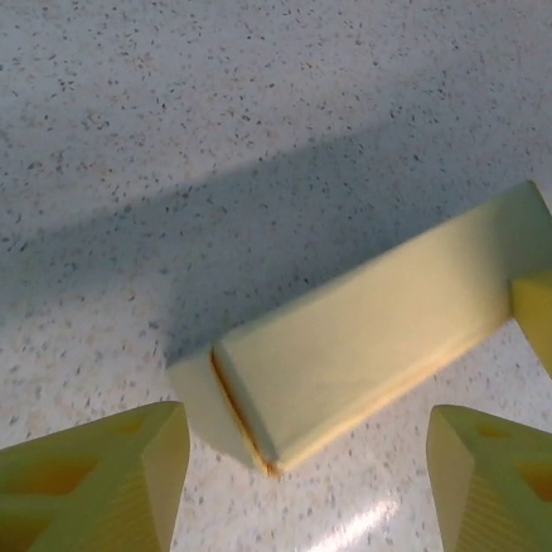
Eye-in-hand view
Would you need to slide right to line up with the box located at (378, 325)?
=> Yes
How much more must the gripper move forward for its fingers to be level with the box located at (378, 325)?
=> Approx. 0.062 m
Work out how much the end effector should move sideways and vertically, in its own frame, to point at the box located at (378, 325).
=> Right by 0.022 m; down by 0.021 m
